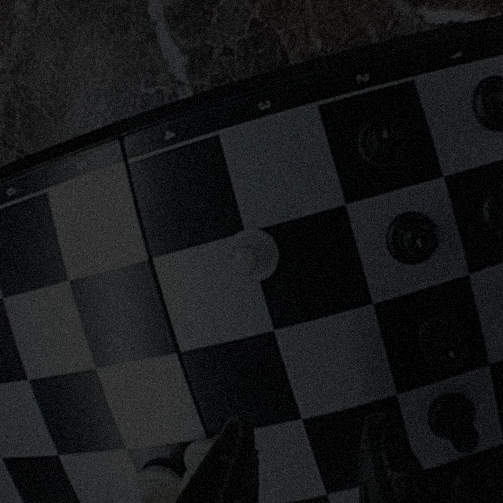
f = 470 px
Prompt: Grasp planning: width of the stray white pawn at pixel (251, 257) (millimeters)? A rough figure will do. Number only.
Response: 15

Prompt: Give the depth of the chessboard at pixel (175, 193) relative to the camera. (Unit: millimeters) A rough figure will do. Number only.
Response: 145

